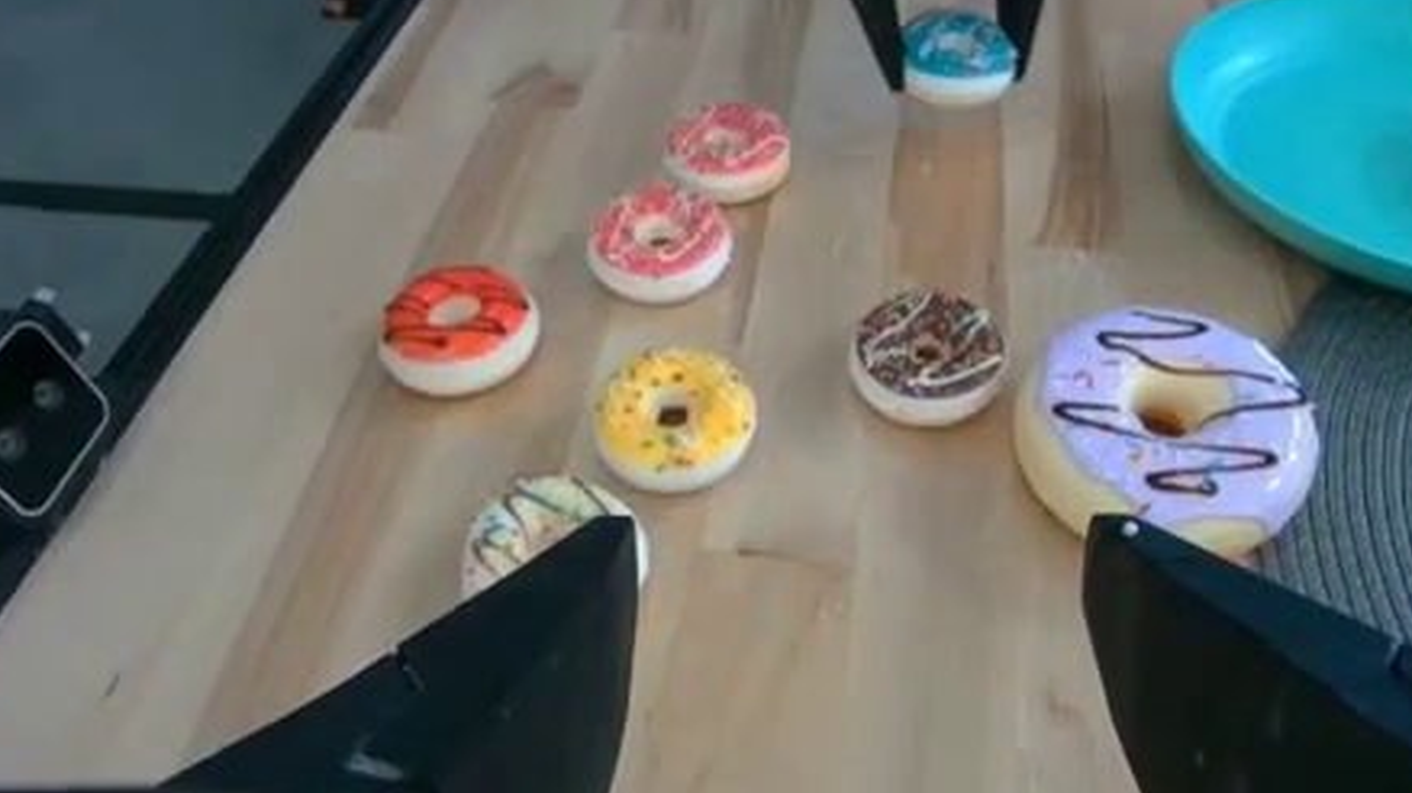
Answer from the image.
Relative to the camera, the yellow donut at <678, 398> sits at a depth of 31.4 centimeters.
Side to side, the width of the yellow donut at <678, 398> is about 4.6 centimeters.
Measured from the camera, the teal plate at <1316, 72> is 44.4 centimeters away.
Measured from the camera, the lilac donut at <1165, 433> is 30.8 centimeters away.
